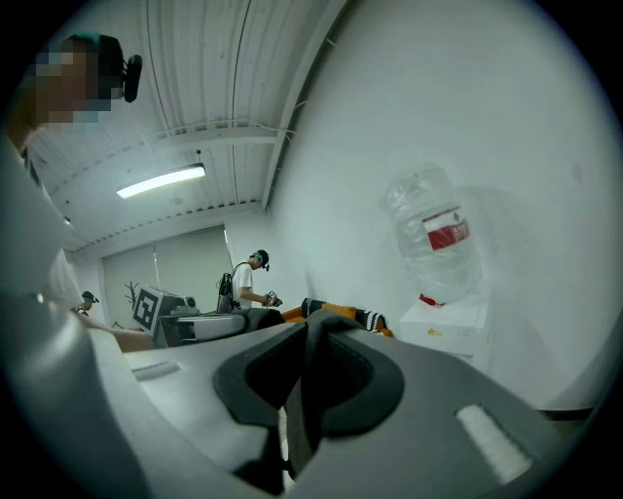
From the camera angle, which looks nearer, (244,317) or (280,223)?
(244,317)

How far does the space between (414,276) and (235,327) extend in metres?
0.54

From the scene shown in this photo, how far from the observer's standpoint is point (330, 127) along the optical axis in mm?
983

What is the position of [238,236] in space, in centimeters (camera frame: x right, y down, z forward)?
(-157.2, -33.8, 303.9)

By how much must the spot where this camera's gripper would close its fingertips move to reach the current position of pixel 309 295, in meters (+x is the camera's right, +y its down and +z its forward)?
(-0.018, 0.610, 2.060)

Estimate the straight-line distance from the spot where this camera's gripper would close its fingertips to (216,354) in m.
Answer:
0.06

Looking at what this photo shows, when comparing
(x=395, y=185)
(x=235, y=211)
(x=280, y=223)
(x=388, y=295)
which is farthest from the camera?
(x=235, y=211)

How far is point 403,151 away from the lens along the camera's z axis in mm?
586

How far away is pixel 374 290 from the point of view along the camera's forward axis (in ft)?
3.31

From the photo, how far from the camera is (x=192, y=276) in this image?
2.61m

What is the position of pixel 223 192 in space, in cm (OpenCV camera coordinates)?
(-168.9, -114.7, 250.4)

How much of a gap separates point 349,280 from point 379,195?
0.73 metres

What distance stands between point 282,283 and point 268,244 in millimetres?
904

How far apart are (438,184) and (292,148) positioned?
72.00 inches

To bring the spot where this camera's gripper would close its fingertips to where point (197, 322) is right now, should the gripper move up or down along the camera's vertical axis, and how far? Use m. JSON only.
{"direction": "down", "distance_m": 0.047}

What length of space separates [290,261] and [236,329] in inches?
94.96

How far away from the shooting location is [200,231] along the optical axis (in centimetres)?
287.1

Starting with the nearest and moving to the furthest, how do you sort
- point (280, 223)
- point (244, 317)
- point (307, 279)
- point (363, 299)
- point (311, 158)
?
point (244, 317) → point (363, 299) → point (311, 158) → point (307, 279) → point (280, 223)

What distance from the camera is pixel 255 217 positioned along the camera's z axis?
10.606ft

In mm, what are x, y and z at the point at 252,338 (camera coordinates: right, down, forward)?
(-36, 53, 80)

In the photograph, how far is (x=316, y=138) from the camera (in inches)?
46.55

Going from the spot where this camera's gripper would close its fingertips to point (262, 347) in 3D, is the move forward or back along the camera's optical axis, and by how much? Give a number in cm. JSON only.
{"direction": "back", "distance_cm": 3.7}

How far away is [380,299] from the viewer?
97.1 cm

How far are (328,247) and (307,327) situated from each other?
4.409 feet

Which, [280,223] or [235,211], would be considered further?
[235,211]

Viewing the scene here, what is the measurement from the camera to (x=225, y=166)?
190.1 cm
